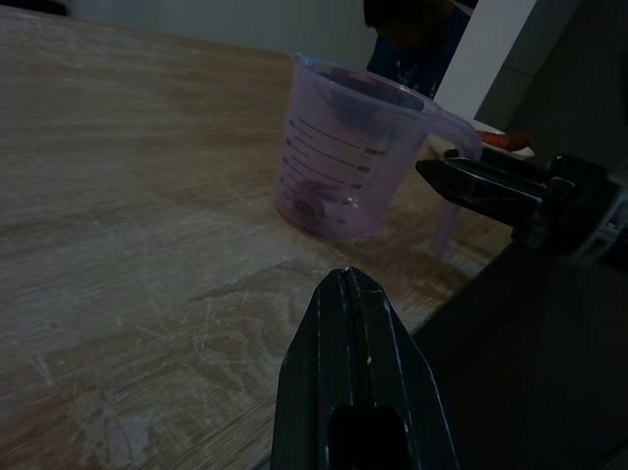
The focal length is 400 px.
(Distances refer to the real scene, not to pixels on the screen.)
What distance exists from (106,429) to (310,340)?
10.1cm

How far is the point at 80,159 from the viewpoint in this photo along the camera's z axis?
0.269 meters

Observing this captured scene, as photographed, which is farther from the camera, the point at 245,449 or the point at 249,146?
the point at 249,146

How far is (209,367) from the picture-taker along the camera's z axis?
0.168 m

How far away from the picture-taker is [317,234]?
287mm

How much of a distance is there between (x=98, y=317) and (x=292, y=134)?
0.158m

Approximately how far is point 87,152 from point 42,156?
28 mm

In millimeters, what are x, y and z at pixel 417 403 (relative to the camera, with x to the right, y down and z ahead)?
(17, 28, 65)

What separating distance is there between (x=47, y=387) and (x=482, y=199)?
233 millimetres

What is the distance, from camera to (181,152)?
1.072 feet

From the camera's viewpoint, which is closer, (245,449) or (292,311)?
(245,449)

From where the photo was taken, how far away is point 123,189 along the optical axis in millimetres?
256

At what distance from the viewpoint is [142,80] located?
44.5 cm

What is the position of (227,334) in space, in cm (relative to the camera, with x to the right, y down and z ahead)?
(-4.0, 4.7, 18.6)

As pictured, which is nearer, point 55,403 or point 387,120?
point 55,403

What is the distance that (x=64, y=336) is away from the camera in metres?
0.158

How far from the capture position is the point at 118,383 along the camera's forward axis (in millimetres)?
149
